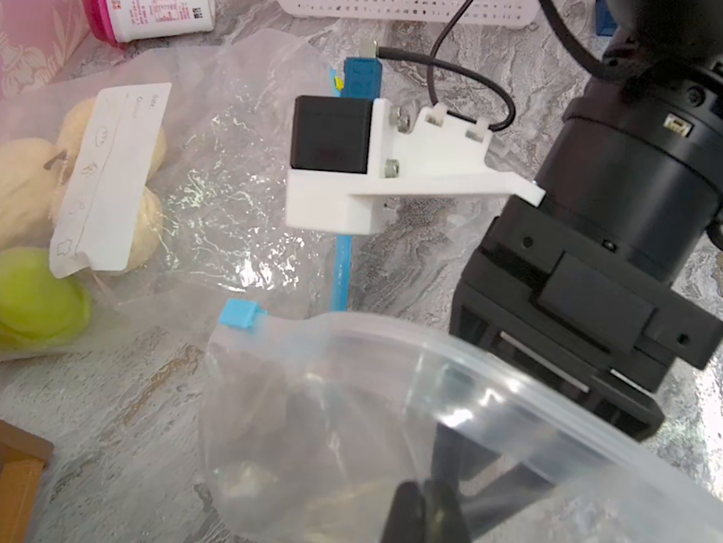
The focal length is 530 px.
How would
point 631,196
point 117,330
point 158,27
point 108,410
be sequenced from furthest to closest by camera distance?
point 158,27 > point 117,330 > point 108,410 > point 631,196

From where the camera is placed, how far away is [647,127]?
0.483ft

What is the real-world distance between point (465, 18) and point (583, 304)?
467 millimetres

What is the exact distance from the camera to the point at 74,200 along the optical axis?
13.75 inches

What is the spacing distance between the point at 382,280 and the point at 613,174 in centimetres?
26.4

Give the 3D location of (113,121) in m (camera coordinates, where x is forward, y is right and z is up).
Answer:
(0.378, -0.168, 0.099)

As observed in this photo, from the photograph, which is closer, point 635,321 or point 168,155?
point 635,321

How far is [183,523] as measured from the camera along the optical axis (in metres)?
0.352

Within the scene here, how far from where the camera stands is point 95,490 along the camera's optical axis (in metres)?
0.370

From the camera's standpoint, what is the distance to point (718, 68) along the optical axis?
0.455 feet

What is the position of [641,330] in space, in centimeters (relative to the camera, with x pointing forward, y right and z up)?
(13.5, 7.5, -1.4)

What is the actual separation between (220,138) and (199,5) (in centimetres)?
15.7

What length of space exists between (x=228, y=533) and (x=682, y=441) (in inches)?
11.08

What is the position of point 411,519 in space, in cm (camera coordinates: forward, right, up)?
(8.7, 0.8, -3.5)

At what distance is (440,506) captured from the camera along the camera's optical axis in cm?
8.9

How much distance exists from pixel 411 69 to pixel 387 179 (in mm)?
367

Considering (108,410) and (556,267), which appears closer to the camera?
(556,267)

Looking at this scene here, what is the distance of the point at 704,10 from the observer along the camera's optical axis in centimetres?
11.1

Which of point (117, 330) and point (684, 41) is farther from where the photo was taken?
point (117, 330)

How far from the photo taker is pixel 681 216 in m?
0.148

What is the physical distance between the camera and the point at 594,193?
0.508ft

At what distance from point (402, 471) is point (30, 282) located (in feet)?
1.014

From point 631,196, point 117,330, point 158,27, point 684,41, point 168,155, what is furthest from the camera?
point 158,27
